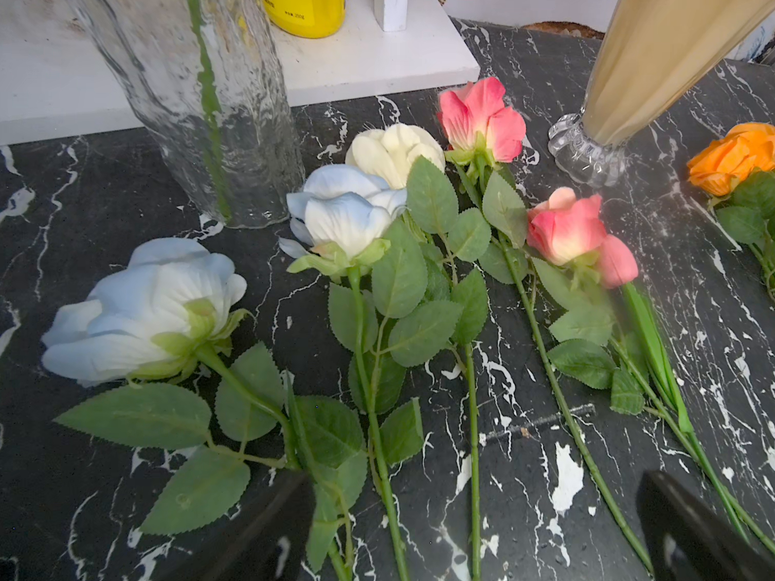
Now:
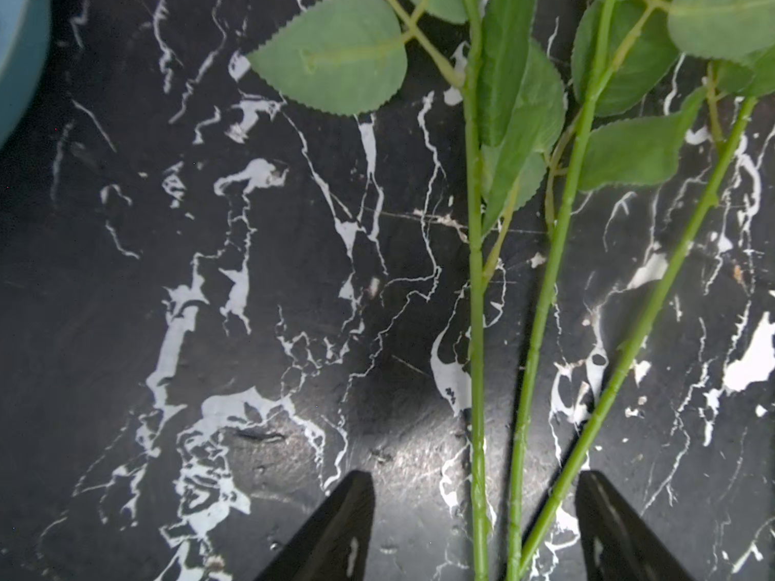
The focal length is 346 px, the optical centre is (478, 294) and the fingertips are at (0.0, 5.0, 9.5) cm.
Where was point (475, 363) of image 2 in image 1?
out of view
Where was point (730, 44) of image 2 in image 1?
[425, 353]
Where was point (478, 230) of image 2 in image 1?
[330, 538]
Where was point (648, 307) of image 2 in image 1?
[474, 500]
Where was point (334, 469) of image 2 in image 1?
out of view
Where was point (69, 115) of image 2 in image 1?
out of view
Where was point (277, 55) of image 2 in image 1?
[161, 512]
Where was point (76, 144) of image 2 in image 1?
out of view
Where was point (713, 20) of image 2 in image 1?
[413, 344]
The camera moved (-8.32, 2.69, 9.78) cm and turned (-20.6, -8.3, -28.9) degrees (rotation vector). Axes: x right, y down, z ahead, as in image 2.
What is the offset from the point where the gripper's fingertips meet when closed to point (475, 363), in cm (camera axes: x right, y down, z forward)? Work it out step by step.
Match in image 1: out of view, so can't triangulate
Depth: about 13.4 cm
Right of the camera: about -0.1 cm
Down from the camera: about 2.5 cm
Offset = (right, down, depth) - fingertips = (-0.1, 2.5, 13.4) - (0.0, 5.0, 9.5) = (-0.1, -2.5, 3.9) cm
Would the fingertips close on that exact spot? no
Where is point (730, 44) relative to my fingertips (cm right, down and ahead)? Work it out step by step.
Match in image 1: (425, 353)
Lens distortion: small
Without the rotation = (425, 353) rotated by (20.6, 8.3, 28.9) degrees = (483, 212)
Parallax in x = 483 - 730 = -247 px
Pixels from centre = 483 - 478 = 5 px
Depth = (focal length * move right - pixels from centre * move ahead) / parallax = (346 * (-8.32) - 5 * 9.78) / (-247) = (-2878.72 - 48.9) / (-247) = -2927.62 / (-247) = 11.9 cm
Right of the camera: about 8.7 cm
Down from the camera: about -8.1 cm
Offset = (right, down, depth) - fingertips = (8.7, -8.1, 11.9) - (0.0, 5.0, 9.5) = (8.7, -13.1, 2.4) cm
Would the fingertips close on that exact spot? no
